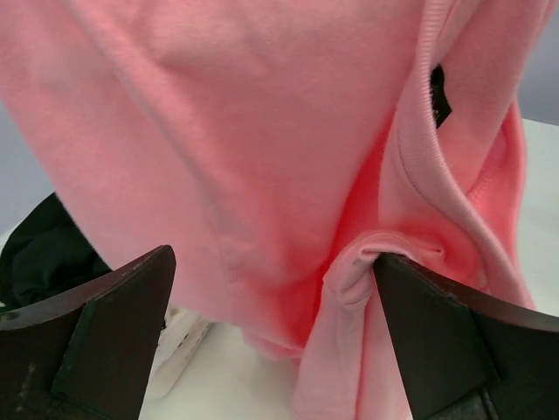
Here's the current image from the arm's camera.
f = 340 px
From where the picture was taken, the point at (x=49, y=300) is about 8.8 cm away.
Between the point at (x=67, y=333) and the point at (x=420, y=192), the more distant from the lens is the point at (x=420, y=192).
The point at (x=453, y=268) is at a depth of 13.2 cm.
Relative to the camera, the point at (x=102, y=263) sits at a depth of 31.4 cm.
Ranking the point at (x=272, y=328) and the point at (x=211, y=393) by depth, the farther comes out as the point at (x=211, y=393).
